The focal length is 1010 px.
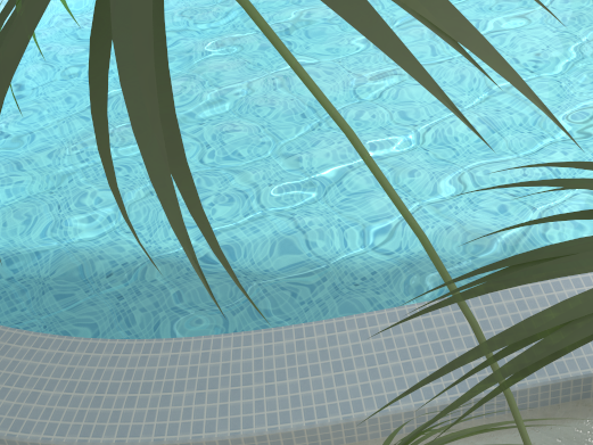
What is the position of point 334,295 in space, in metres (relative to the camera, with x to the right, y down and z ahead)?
(0.12, 0.23, 3.15)

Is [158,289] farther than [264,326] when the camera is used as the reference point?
Yes

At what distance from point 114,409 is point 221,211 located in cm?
128

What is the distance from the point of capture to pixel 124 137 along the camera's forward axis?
13.3 feet

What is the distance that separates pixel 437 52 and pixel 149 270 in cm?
166

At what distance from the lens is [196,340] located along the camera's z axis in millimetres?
2566

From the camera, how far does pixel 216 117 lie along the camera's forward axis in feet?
13.4

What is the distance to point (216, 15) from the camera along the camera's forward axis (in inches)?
190

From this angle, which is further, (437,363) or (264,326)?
(264,326)

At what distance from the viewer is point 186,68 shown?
4.45 m

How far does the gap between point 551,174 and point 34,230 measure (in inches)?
72.2

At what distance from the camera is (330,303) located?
312cm

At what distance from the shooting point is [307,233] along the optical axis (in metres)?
3.41

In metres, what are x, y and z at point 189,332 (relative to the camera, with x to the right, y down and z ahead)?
(-0.33, 0.34, 3.09)

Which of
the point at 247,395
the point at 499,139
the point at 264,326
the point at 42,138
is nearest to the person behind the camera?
the point at 247,395

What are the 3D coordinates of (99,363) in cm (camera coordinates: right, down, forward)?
(-50, 36, 254)

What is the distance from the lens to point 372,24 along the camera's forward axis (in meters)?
0.48

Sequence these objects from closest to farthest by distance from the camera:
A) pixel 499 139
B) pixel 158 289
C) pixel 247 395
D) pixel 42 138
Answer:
pixel 247 395 < pixel 158 289 < pixel 499 139 < pixel 42 138

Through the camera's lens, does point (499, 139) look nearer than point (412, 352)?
No

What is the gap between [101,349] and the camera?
2.58 metres

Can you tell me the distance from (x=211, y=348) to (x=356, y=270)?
82 cm

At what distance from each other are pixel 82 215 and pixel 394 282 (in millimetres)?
1213

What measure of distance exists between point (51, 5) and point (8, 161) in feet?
4.65
